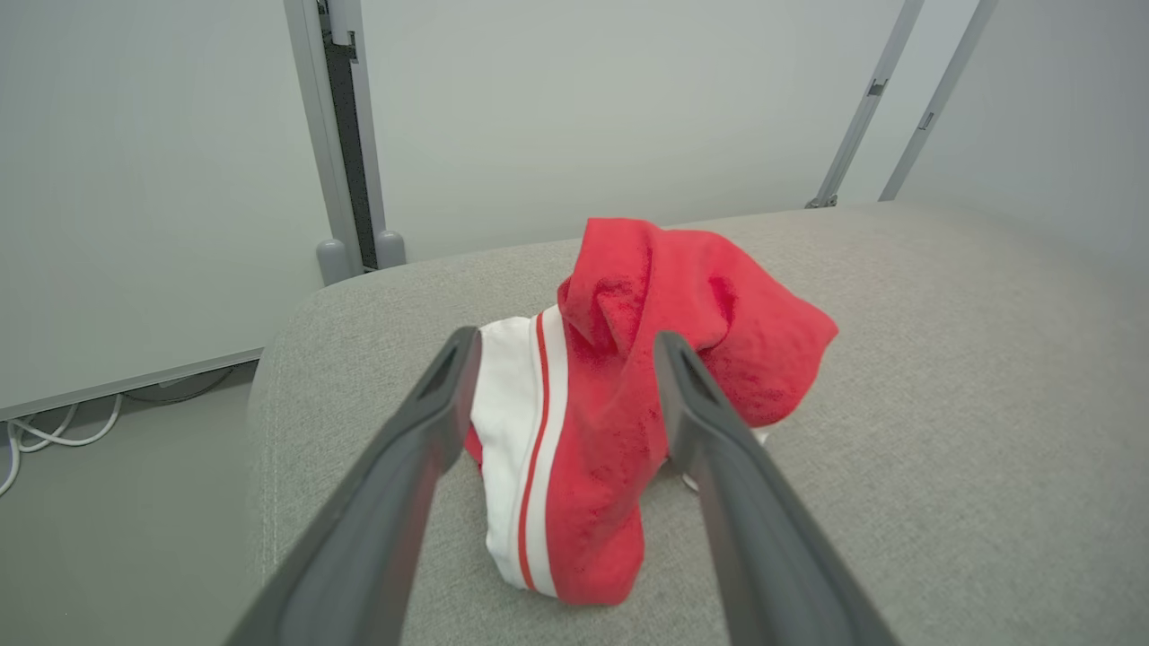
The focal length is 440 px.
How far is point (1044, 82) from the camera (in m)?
0.697
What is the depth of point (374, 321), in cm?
32.1
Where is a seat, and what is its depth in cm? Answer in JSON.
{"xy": [942, 405], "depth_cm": 29.0}
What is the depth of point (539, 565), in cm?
16.1
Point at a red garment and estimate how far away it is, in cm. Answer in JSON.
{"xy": [629, 395], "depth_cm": 15.5}
